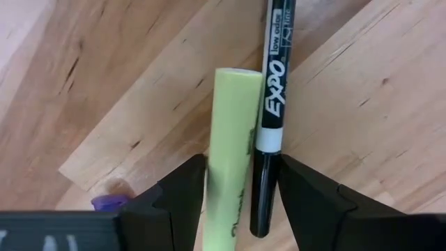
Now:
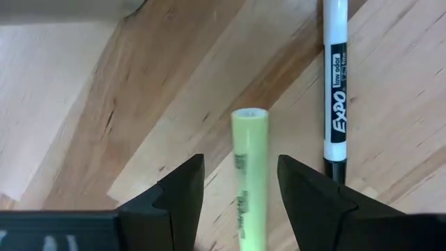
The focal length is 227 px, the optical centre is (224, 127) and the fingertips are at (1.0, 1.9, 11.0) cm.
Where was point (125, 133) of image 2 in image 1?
[92, 91]
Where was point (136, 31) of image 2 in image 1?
out of view
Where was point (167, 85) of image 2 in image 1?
[156, 30]
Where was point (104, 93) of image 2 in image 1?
[67, 31]
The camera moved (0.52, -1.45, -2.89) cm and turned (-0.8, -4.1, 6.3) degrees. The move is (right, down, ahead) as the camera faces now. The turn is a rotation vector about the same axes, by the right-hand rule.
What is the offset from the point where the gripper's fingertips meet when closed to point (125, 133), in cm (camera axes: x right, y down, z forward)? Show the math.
In image 1: (92, 91)
Lens distortion: small
With the camera's turn undone = (92, 91) rotated by (0.8, 4.1, -6.3) degrees = (110, 102)
Shift in y = 102 - 133 = -31 px
Pixels from centre = 102 - 127 = -25 px
Depth = (focal length × move down - pixels from centre × move ahead) / shift = (227 × (-1.45) - (-25) × (-2.89)) / (-31) = (-329.15 - 72.25) / (-31) = -401.4 / (-31) = 12.9 cm
Right of the camera = (x - centre x) × depth / focal length = (125 - 224) × 12.9 / 227 = -5.6 cm
Down from the camera = (y - centre y) × depth / focal length = (133 - 127) × 12.9 / 227 = 0.3 cm
Offset = (right, down, depth) - fingertips = (-5.6, 0.3, 12.9) - (1.0, 1.9, 11.0) = (-6.6, -1.6, 1.9) cm
If I closed now, would that point be between the fingertips? no
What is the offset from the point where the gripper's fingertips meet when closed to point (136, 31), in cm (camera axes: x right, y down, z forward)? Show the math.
In image 1: out of view, so can't triangulate
Depth by eye ≈ 11.2 cm
Right of the camera = (x - centre x) × depth / focal length = (136 - 224) × 11.2 / 227 = -4.3 cm
Down from the camera = (y - centre y) × depth / focal length = (31 - 127) × 11.2 / 227 = -4.7 cm
Offset = (right, down, depth) - fingertips = (-4.3, -4.7, 11.2) - (1.0, 1.9, 11.0) = (-5.3, -6.6, 0.2) cm
If I closed now, would that point be between the fingertips? no
